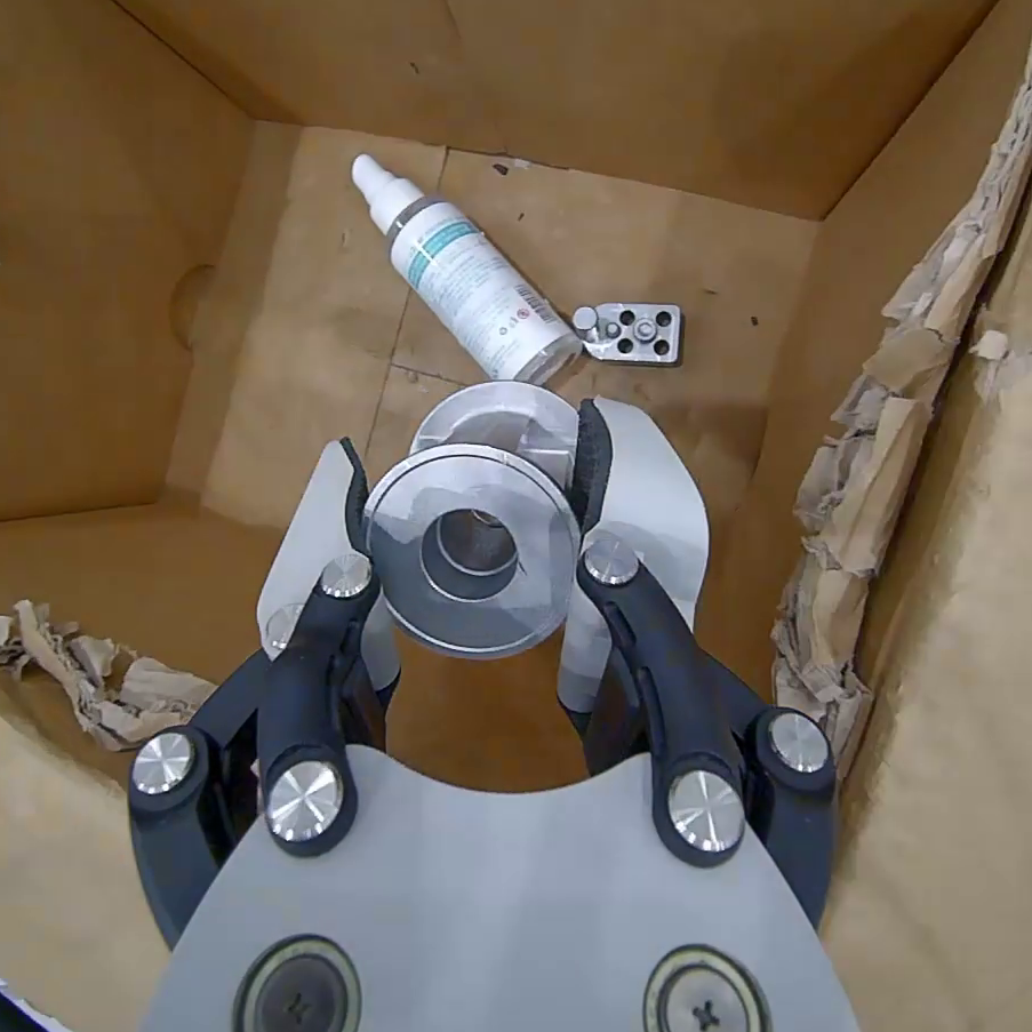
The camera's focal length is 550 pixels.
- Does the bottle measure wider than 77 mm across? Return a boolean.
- false
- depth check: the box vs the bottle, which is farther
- That's the bottle.
